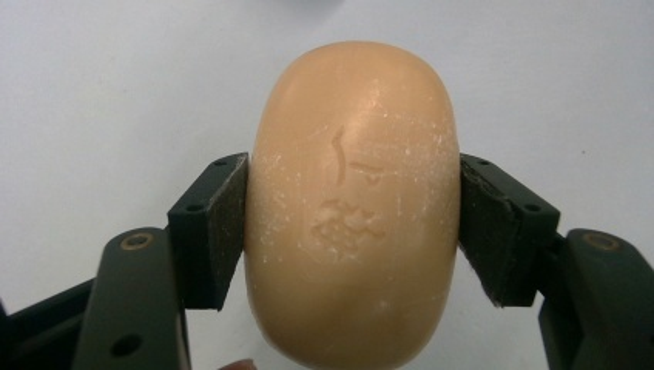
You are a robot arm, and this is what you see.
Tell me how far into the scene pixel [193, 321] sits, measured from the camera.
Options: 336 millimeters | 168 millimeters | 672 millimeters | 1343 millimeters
168 millimeters
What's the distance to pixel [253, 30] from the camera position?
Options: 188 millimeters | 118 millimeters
188 millimeters
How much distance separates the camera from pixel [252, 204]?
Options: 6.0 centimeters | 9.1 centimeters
9.1 centimeters
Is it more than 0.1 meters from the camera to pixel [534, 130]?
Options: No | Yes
Yes
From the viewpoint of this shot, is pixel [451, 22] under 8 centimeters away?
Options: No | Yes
No
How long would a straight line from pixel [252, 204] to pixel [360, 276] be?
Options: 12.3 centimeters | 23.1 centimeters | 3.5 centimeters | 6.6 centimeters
3.5 centimeters
